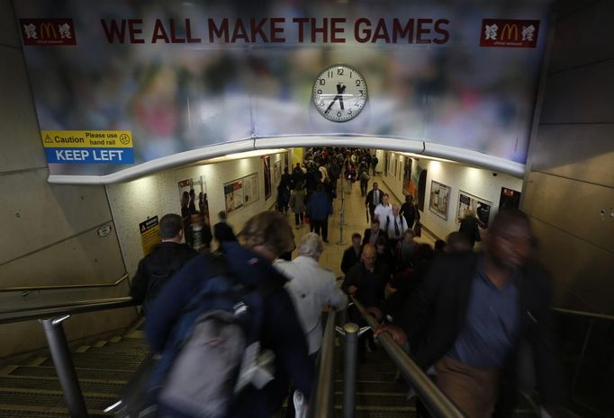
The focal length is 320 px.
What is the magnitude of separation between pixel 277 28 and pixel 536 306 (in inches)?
162

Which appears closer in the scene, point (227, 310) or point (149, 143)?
point (227, 310)

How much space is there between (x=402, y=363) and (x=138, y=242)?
557cm

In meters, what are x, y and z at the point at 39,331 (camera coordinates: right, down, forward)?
(-3.18, 1.45, 3.83)

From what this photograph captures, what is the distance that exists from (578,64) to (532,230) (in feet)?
10.4

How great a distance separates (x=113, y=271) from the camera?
17.2 ft

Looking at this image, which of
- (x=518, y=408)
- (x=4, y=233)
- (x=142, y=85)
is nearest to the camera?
(x=518, y=408)

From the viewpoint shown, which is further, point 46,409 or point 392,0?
point 392,0

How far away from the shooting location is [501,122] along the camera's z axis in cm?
430

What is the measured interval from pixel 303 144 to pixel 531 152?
9.92 ft

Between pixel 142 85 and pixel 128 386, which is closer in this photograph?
pixel 128 386

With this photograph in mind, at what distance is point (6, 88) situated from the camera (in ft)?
12.7

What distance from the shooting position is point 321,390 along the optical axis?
131 cm

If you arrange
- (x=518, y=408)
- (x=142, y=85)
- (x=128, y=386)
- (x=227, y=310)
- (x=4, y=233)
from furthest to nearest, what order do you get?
(x=142, y=85) > (x=4, y=233) > (x=518, y=408) > (x=128, y=386) > (x=227, y=310)

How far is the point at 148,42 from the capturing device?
425cm

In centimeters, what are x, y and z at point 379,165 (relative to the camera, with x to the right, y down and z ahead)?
(551, -329, 2453)

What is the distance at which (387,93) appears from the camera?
4316mm

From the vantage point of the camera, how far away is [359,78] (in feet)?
14.1

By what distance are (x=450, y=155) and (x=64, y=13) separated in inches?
213

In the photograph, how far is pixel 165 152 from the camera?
4551 mm

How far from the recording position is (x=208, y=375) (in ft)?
3.44

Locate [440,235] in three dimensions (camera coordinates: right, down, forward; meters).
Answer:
(3.78, 0.74, 9.11)

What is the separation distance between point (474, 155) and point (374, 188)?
3.55 metres
